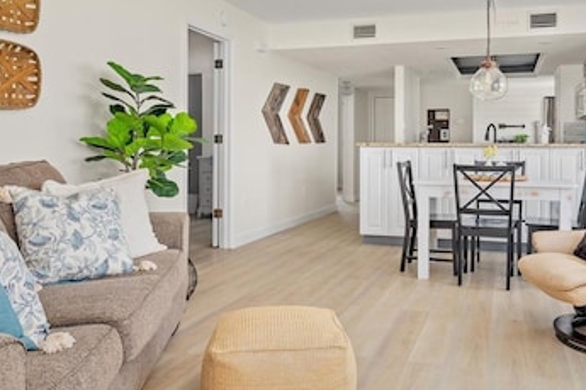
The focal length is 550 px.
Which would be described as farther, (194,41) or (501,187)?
(194,41)

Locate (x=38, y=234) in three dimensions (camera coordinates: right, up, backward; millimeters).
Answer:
(-1060, -160, -2471)

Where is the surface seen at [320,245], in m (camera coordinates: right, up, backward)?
(0.31, -0.53, -5.97)

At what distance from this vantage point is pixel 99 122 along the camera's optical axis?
12.8ft

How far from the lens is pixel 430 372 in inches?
102

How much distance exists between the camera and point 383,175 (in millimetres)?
5970

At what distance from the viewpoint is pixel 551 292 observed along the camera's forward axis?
2799mm

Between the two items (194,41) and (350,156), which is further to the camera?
(350,156)

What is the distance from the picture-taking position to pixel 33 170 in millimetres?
2948

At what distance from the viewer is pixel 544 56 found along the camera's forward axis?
6.81 metres

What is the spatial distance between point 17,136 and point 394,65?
5.26m

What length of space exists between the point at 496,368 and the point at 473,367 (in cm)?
11

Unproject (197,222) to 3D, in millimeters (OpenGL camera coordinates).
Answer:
(-1244, -357, -7624)

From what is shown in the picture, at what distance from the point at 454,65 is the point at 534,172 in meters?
2.75

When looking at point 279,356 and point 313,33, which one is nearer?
point 279,356

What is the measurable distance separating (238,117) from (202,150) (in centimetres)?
252

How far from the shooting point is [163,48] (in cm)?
456

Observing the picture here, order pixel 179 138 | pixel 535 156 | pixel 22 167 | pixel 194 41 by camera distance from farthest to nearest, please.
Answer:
pixel 194 41
pixel 535 156
pixel 179 138
pixel 22 167

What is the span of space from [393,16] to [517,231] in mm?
2700

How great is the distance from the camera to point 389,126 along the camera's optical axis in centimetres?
1082

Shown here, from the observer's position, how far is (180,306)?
3215 mm

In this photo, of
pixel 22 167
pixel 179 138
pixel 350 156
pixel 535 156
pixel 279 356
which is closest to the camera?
pixel 279 356

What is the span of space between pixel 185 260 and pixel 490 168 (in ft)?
7.51
